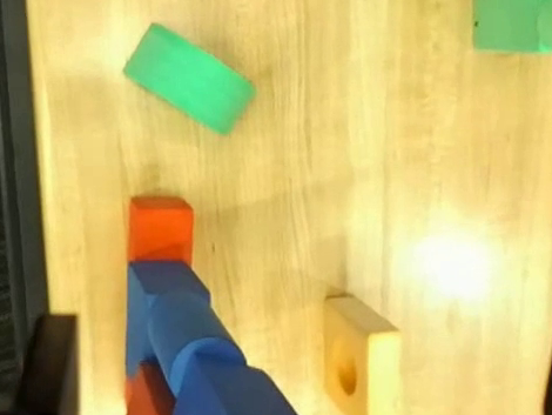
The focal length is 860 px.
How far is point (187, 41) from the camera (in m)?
0.517
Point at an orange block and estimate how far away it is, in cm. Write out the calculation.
Location: (161, 218)
Edges: (128, 228), (192, 230)
Size in the image = sqrt((192 - 128)**2 + (230 - 228)**2) = 64 px
Physical size ~ 4.1 cm
Distance = focal length * physical size / size in the image = 860 * 4.1 / 64 = 55.1 cm
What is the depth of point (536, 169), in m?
0.625
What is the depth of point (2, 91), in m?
1.476
